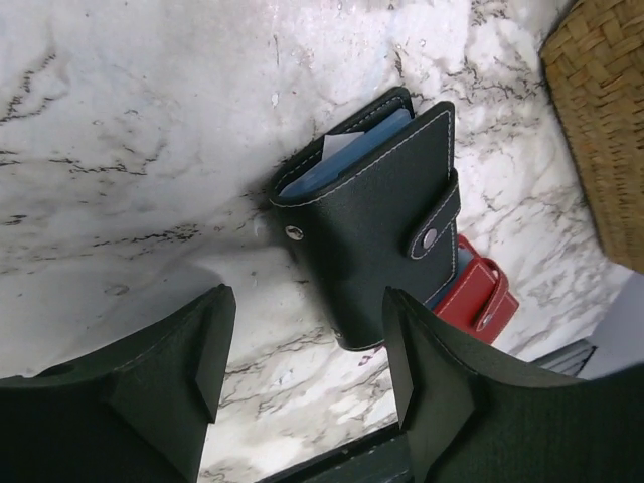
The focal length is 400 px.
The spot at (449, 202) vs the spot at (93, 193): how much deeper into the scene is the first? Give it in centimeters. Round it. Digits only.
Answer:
6
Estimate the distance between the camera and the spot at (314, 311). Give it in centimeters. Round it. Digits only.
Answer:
19
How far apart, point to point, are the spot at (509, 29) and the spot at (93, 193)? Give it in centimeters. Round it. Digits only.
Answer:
18
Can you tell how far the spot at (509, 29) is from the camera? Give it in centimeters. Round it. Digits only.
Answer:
17
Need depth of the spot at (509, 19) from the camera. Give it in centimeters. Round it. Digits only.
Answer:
17
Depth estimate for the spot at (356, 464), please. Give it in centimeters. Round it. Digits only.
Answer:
32
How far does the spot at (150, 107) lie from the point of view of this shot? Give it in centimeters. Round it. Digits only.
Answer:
11
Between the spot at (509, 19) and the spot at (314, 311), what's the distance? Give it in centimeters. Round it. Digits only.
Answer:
16
